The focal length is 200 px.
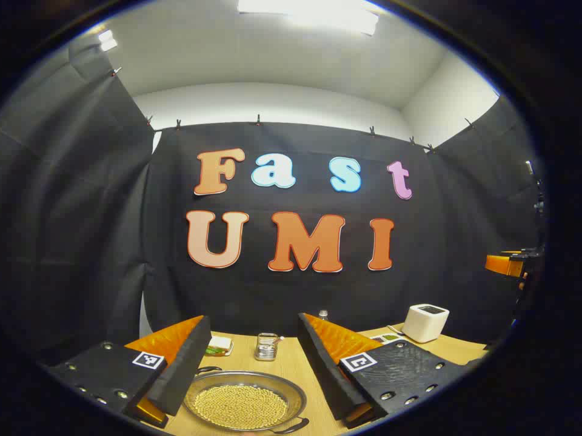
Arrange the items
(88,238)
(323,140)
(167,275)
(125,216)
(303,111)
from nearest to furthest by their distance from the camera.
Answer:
(88,238)
(125,216)
(167,275)
(323,140)
(303,111)

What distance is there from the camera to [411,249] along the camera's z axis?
96.8 cm

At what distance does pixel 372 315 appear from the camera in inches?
34.89

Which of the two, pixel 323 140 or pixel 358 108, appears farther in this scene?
pixel 358 108

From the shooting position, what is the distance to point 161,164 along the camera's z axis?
0.899 metres

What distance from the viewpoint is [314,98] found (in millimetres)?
1799

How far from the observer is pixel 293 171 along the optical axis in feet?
3.190

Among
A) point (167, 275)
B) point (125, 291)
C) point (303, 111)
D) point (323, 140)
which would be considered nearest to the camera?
point (125, 291)

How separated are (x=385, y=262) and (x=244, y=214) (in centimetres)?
79.7

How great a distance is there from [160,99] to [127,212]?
191.4cm

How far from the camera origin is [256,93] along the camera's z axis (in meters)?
1.705

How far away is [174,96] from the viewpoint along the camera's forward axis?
1528 mm

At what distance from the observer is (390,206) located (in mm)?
990

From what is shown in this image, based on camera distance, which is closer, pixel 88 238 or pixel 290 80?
pixel 88 238

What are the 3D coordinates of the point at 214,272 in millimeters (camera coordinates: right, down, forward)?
(-363, 307, 857)

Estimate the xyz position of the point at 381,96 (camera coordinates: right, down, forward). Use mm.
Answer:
(1312, -1800, 1886)

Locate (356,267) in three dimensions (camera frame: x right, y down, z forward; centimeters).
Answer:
(34.1, 28.0, 91.5)

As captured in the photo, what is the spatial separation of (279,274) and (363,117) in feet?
6.747

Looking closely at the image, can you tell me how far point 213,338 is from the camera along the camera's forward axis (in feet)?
1.879

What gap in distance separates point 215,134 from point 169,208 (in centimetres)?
55.6

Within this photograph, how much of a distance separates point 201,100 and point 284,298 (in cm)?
220.9

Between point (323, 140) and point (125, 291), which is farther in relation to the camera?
point (323, 140)

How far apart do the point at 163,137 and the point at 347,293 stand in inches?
58.25
